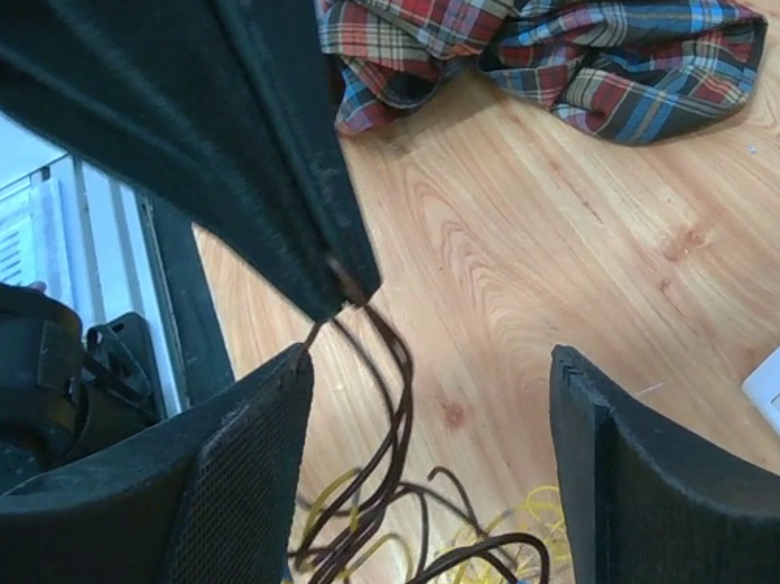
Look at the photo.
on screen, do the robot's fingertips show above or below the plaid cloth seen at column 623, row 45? Below
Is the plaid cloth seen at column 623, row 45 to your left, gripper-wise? Nope
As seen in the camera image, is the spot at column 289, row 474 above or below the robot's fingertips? Below
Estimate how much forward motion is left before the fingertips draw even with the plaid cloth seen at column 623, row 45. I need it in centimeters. About 32cm
